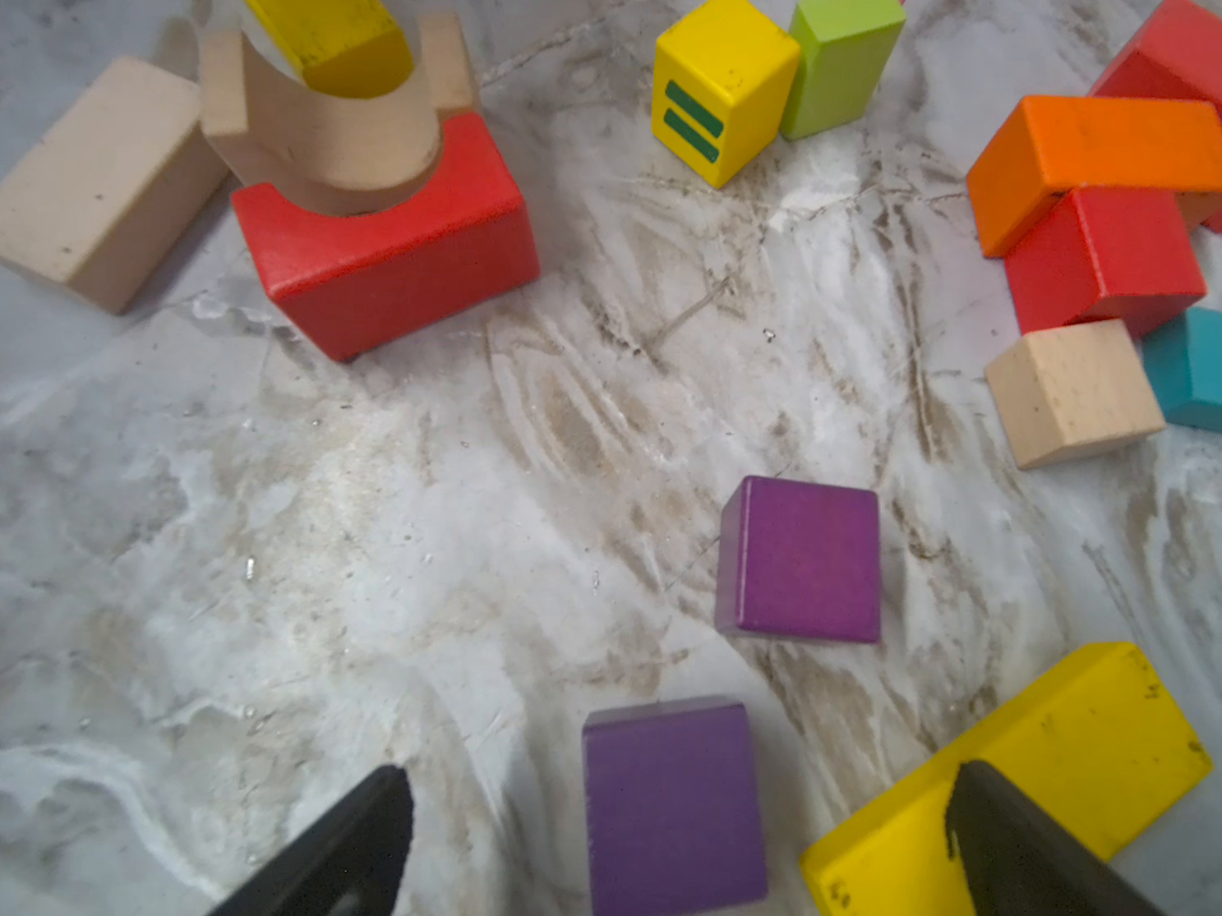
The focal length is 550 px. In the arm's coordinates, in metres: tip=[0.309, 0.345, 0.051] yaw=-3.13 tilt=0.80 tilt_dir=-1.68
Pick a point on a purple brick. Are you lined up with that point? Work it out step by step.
Purple brick: at (675, 845)
Where the gripper would land if lowered vertically: (686, 791)
Error right in the picture ≈ -0.001 m
Error up in the picture ≈ -0.007 m
Picture right, in the arm's axes = (cos(yaw), sin(yaw)) = (cos(-3.13), sin(-3.13)) = (-1.000, -0.012)
Picture up, in the arm's axes = (-sin(yaw), cos(yaw)) = (0.012, -1.000)
Move = error right * picture right + error up * picture up = -0.001 * (-1.000, -0.012) + (-0.007) * (0.012, -1.000) = (0.001, 0.007) m
Target = tip + move = (0.309, 0.345) + (0.001, 0.007) = (0.310, 0.352) m
Length of the move = sqrt(0.001^2 + 0.007^2) = 0.007 m
Lined up (within 0.02 m)? 0.007 < 0.02, so yes
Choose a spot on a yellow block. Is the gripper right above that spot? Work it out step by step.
Yellow block: at (725, 68)
Where the gripper would land if lowered vertically: (686, 791)
Error right in the picture ≈ 0.008 m
Error up in the picture ≈ 0.157 m
Picture right, in the arm's axes = (cos(yaw), sin(yaw)) = (cos(-3.13), sin(-3.13)) = (-1.000, -0.012)
Picture up, in the arm's axes = (-sin(yaw), cos(yaw)) = (0.012, -1.000)
Move = error right * picture right + error up * picture up = 0.008 * (-1.000, -0.012) + 0.157 * (0.012, -1.000) = (-0.006, -0.157) m
Target = tip + move = (0.309, 0.345) + (-0.006, -0.157) = (0.303, 0.188) m
Length of the move = sqrt((-0.006)^2 + (-0.157)^2) = 0.157 m
Lined up (within 0.02 m)? 0.157 >= 0.02, so no
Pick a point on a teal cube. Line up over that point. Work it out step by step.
Teal cube: at (1218, 356)
Where the gripper would land if lowered vertically: (686, 791)
Error right in the picture ≈ 0.148 m
Error up in the picture ≈ 0.098 m
Picture right, in the arm's axes = (cos(yaw), sin(yaw)) = (cos(-3.13), sin(-3.13)) = (-1.000, -0.012)
Picture up, in the arm's axes = (-sin(yaw), cos(yaw)) = (0.012, -1.000)
Move = error right * picture right + error up * picture up = 0.148 * (-1.000, -0.012) + 0.098 * (0.012, -1.000) = (-0.147, -0.100) m
Target = tip + move = (0.309, 0.345) + (-0.147, -0.100) = (0.162, 0.245) m
Length of the move = sqrt((-0.147)^2 + (-0.100)^2) = 0.178 m
Already lined up (within 0.02 m)? 0.178 >= 0.02, so no
